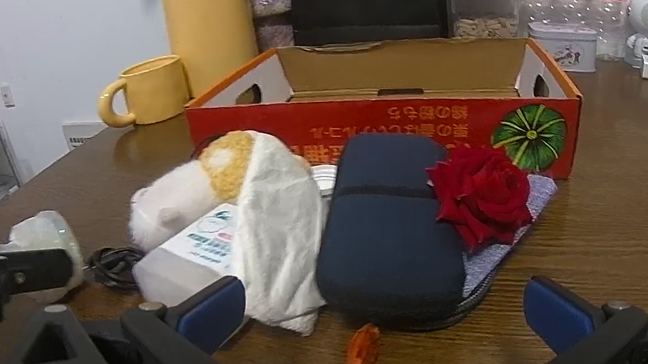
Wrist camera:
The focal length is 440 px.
From the image, the width of the red rose is estimated at 5 cm.
Measured from the camera, the navy zip case is 22 cm away.
Measured point to point, the orange dried petal seen at (x=361, y=349) and the navy zip case seen at (x=387, y=231) are 6 cm apart.
